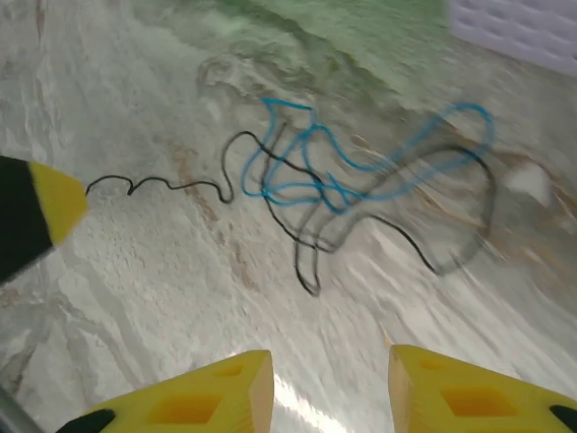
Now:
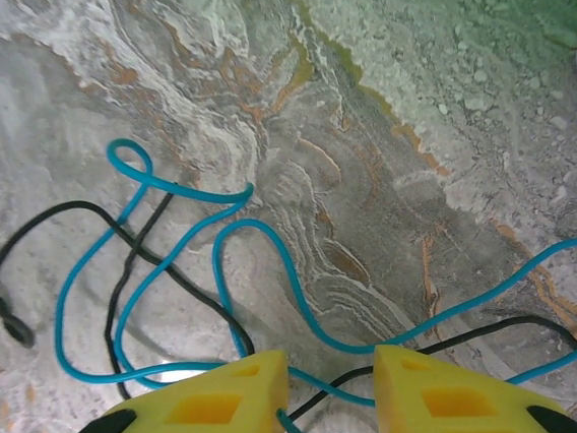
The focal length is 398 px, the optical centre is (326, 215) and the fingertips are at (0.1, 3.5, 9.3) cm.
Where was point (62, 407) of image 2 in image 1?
[244, 230]
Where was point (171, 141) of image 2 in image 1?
[280, 109]
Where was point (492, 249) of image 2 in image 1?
[427, 123]
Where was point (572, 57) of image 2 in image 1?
[451, 32]
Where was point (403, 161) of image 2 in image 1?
[381, 94]
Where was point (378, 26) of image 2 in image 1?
[363, 42]
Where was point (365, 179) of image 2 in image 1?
[364, 106]
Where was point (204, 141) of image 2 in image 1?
[294, 106]
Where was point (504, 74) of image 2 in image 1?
[422, 47]
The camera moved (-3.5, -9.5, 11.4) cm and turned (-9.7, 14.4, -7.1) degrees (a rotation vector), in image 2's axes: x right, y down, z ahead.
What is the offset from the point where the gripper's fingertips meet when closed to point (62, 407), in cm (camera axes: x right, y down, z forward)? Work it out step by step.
In image 1: (244, 230)
Lens distortion: small
Without the rotation = (244, 230) rotated by (9.7, -14.4, 7.1) degrees = (133, 142)
Shift in y = 142 − 407 = -265 px
Pixels from centre = 142 − 215 = -73 px
Depth = (focal length × move down − pixels from centre × move ahead) ÷ shift = (398 × (-9.5) − (-73) × 11.4) ÷ (-265) = (-3781 − (-832.2)) ÷ (-265) = -2948.8 ÷ (-265) = 11.1 cm
Right of the camera = (x − centre x) × depth ÷ focal length = (62 − 326) × 11.1 ÷ 398 = -7.4 cm
Down from the camera = (y − centre y) × depth ÷ focal length = (407 − 215) × 11.1 ÷ 398 = 5.4 cm
Offset = (right, down, depth) − fingertips = (-7.4, 5.4, 11.1) − (0.1, 3.5, 9.3) = (-7.5, 1.9, 1.8) cm
Would the fingertips close on that exact spot? no
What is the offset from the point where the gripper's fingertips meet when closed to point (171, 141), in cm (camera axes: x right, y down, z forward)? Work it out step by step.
In image 1: (280, 109)
Lens distortion: small
Without the rotation = (280, 109) rotated by (9.7, -14.4, 7.1) degrees = (187, 11)
Shift in y = 11 − 141 = -130 px
Pixels from centre = 11 − 215 = -204 px
Depth = (focal length × move down − pixels from centre × move ahead) ÷ shift = (398 × (-9.5) − (-204) × 11.4) ÷ (-130) = (-3781 − (-2325.6)) ÷ (-130) = -1455.4 ÷ (-130) = 11.2 cm
Right of the camera = (x − centre x) × depth ÷ focal length = (171 − 326) × 11.2 ÷ 398 = -4.4 cm
Down from the camera = (y − centre y) × depth ÷ focal length = (141 − 215) × 11.2 ÷ 398 = -2.1 cm
Offset = (right, down, depth) − fingertips = (-4.4, -2.1, 11.2) − (0.1, 3.5, 9.3) = (-4.5, -5.6, 1.9) cm
Would the fingertips close on that exact spot? no
